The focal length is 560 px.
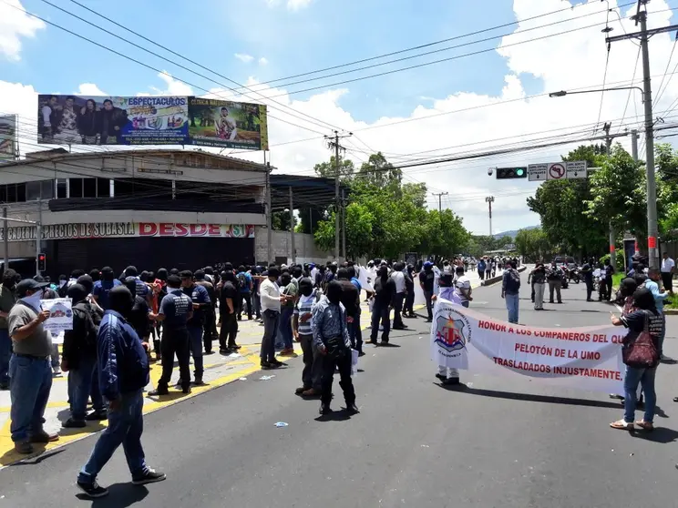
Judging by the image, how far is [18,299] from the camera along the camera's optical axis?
21.1 feet

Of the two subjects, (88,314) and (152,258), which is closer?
(88,314)

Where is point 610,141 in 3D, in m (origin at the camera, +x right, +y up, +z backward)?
(16.48, 6.84, -34.12)

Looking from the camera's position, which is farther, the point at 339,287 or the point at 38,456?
the point at 339,287

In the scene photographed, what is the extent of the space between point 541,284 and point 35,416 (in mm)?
16627

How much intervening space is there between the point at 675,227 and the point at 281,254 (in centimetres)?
2713

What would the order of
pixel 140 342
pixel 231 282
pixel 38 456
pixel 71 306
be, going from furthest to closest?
1. pixel 231 282
2. pixel 71 306
3. pixel 38 456
4. pixel 140 342

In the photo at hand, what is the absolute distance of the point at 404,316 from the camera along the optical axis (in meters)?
18.4

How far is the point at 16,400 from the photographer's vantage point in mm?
6012

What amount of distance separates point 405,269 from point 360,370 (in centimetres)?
811

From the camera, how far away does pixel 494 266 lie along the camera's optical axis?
163ft

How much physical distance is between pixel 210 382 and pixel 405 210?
56.0m

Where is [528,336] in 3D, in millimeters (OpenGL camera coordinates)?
(2700, -1178, -8016)

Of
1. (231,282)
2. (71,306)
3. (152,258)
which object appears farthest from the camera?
(152,258)

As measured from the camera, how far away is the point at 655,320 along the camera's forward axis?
6.23 m

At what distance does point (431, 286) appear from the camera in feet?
54.4

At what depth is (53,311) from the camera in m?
6.91

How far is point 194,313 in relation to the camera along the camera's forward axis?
356 inches

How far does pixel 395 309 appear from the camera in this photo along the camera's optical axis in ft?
50.4

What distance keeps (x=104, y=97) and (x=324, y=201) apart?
18424mm

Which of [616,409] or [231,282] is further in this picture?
[231,282]

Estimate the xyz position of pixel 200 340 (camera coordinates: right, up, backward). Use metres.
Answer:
(-2.25, -1.42, -9.15)

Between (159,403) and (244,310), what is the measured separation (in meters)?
12.8
